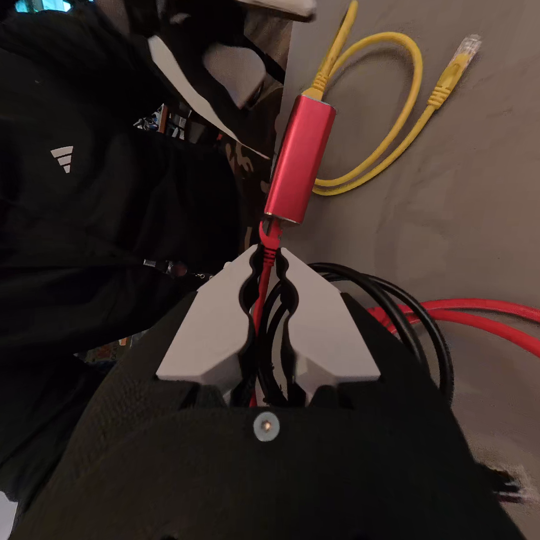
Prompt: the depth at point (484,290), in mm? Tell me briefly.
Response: Measured from the camera, point (484,290) is 135mm away.

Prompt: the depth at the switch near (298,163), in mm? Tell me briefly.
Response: Measured from the camera, the switch near (298,163) is 123mm away.

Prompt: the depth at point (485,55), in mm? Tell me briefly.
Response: Measured from the camera, point (485,55) is 152mm away.

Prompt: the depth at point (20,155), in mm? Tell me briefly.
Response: Measured from the camera, point (20,155) is 270mm away.

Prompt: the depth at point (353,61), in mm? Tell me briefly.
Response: Measured from the camera, point (353,61) is 244mm away.

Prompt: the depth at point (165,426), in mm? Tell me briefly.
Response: Measured from the camera, point (165,426) is 49mm away.

